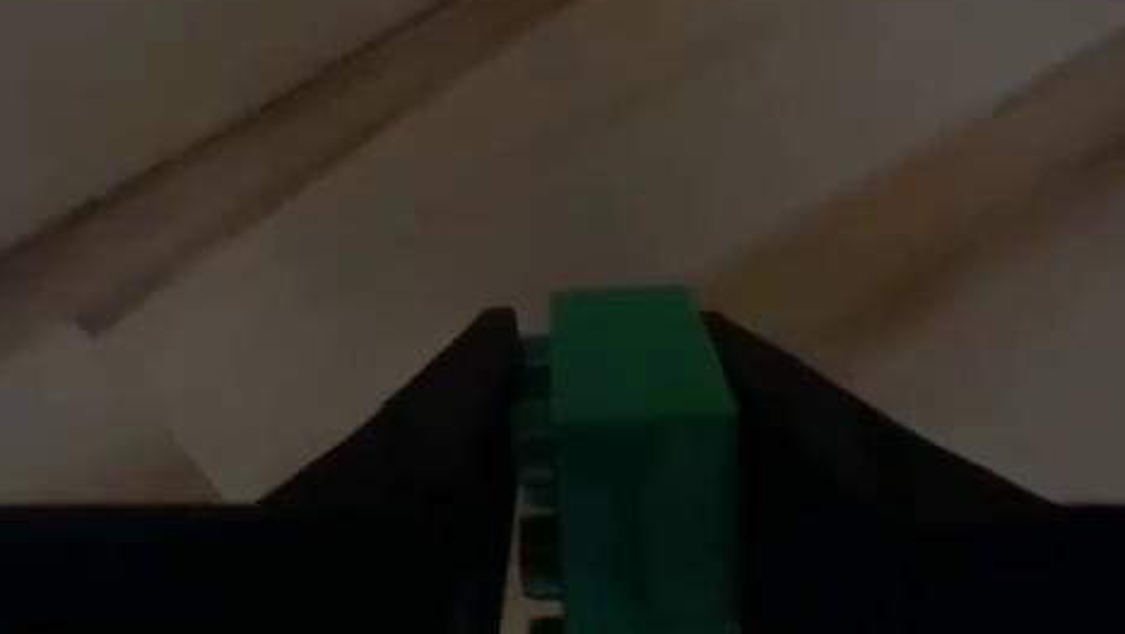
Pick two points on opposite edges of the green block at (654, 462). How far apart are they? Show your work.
Physical size ≈ 1.8 cm
Edges: (557, 462), (735, 462)
Apparent size = 735 - 557 = 178 px
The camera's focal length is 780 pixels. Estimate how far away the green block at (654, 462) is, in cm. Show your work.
Depth = focal length × physical size / apparent size = 780 × 1.8 / 178 = 7.9 cm
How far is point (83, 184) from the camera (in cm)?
12.0
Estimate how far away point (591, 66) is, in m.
0.11
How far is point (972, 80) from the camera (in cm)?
11.0
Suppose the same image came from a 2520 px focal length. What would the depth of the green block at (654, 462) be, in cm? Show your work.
Depth = focal length × physical size / apparent size = 2520 × 1.8 / 178 = 25.5 cm
